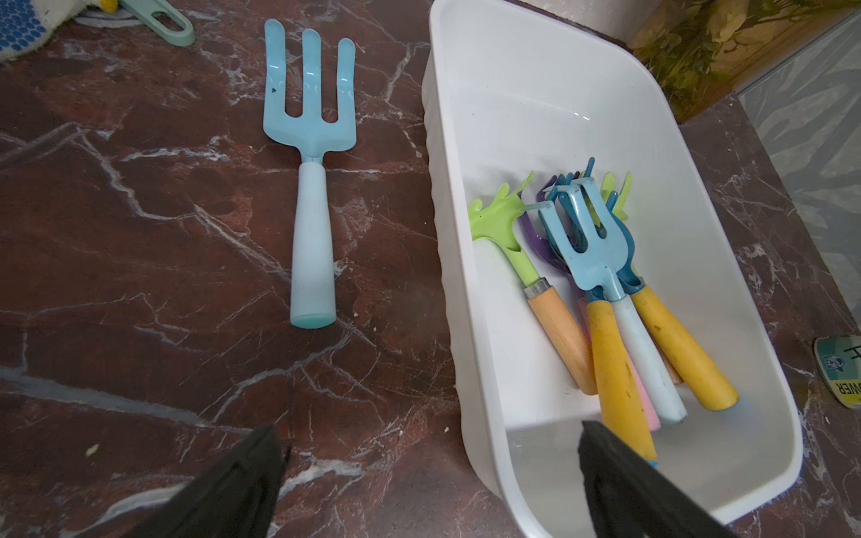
Which is horizontally closer to the image's left edge, the yellow handle at pixel (710, 385) or the wooden handle at pixel (557, 322)? the wooden handle
If the aim is to nudge the wooden handle at pixel (557, 322) so it ends up further from the yellow handle at pixel (710, 385), should the gripper contact the wooden handle at pixel (557, 322) on its left or right side from the camera's perspective? right
